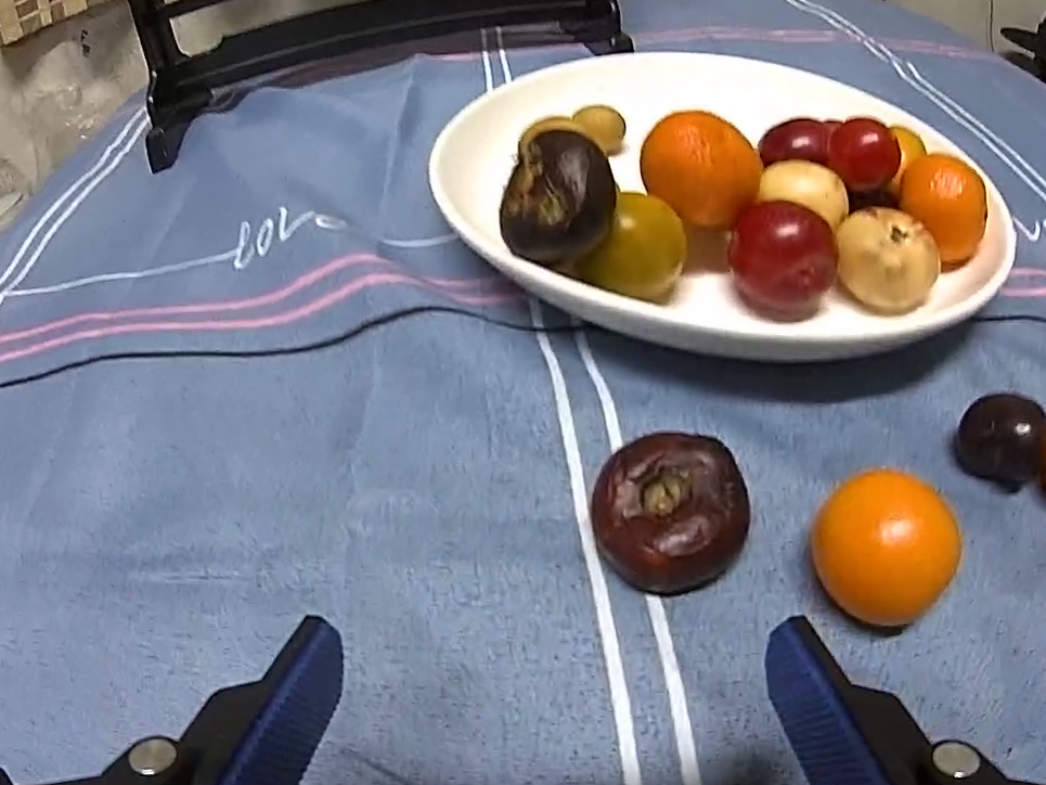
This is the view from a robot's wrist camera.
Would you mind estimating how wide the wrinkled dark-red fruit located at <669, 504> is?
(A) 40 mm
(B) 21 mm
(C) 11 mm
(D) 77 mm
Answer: A
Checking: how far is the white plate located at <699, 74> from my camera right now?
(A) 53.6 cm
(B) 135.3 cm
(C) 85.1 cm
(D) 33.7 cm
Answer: D
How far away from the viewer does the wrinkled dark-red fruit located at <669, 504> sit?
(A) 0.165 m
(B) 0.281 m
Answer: A
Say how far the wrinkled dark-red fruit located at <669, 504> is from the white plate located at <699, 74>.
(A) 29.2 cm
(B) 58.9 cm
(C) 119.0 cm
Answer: A
